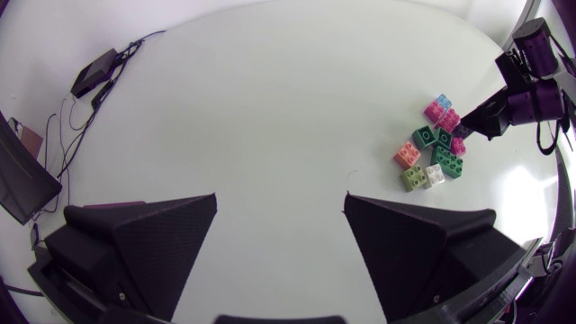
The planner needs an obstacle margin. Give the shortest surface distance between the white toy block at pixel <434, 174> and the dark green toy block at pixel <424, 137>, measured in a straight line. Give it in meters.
0.031 m
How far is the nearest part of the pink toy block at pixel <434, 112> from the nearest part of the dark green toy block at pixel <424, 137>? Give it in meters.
0.032 m
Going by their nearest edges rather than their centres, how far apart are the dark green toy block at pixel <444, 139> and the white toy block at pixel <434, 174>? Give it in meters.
0.034 m
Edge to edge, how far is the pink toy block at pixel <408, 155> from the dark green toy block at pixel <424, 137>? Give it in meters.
0.014 m
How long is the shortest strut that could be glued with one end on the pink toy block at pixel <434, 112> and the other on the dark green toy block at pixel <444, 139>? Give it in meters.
0.020 m
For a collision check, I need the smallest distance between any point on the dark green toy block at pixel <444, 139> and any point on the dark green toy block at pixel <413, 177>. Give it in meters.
0.057 m
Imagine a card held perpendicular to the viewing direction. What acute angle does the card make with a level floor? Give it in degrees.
20°
